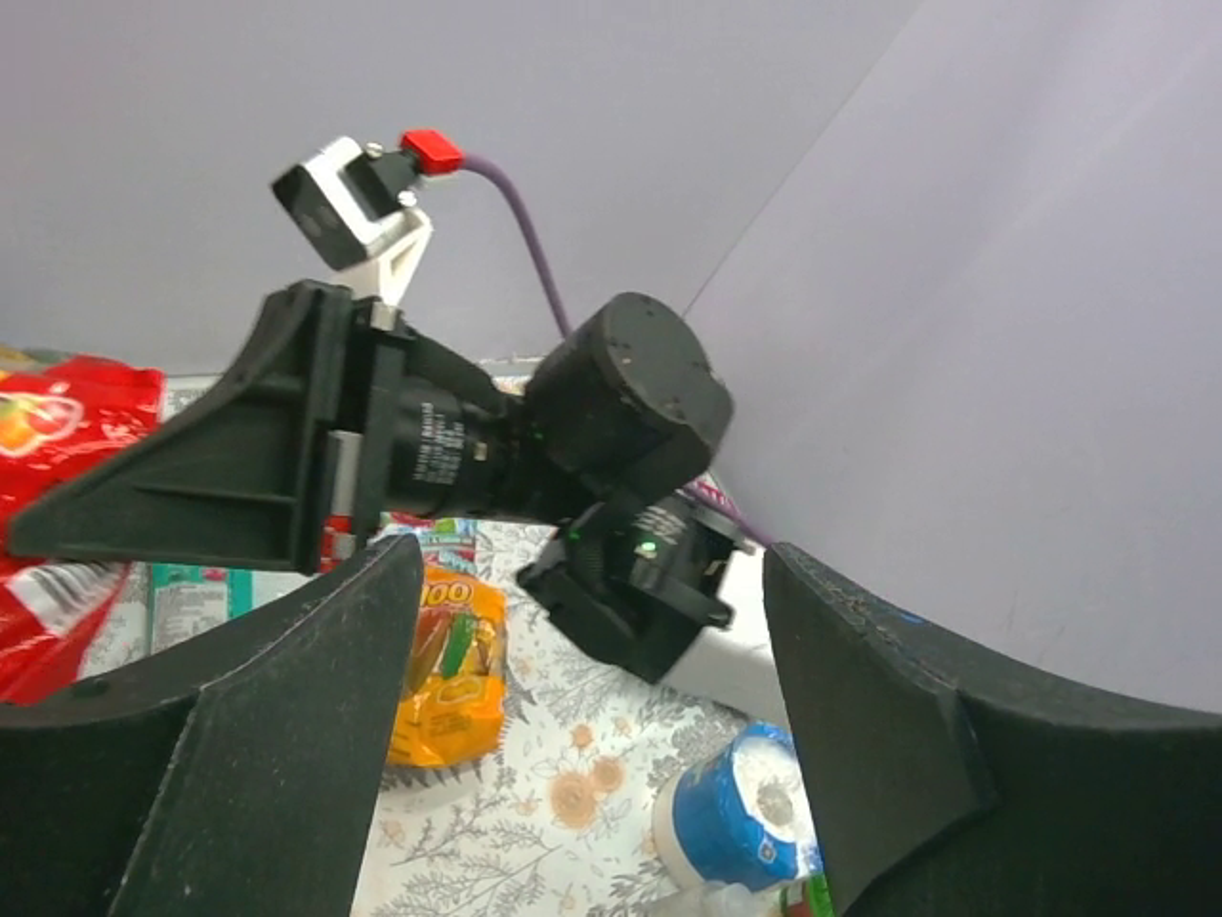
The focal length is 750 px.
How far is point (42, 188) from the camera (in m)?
0.524
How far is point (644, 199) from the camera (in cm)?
81.8
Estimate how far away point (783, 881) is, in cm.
56.7
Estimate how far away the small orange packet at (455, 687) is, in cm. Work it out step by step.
True span ≈ 15.4 cm
Edge pixels: (439, 767), (478, 580)
Span in the image = √((478 − 439)² + (767 − 580)²) = 191 px
Distance from the camera = focal length × true span / span in the image = 750 × 15.4 / 191 = 60.5 cm
